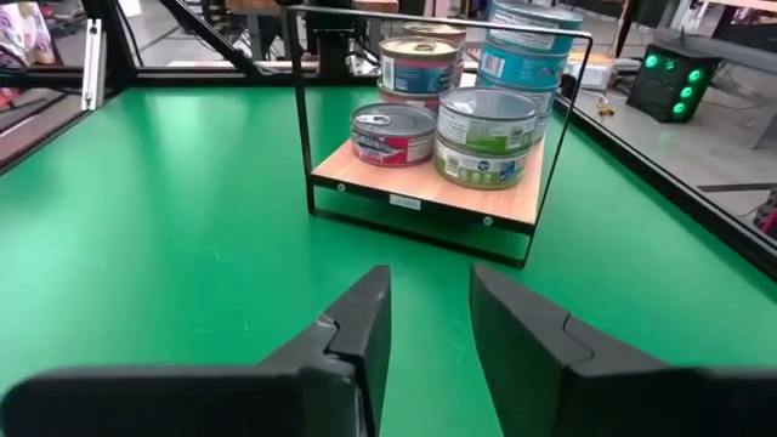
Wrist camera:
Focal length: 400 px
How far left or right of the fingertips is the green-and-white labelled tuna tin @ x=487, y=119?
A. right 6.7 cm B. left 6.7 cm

A

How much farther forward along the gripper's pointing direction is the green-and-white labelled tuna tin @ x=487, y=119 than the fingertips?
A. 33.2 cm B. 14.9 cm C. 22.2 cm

C

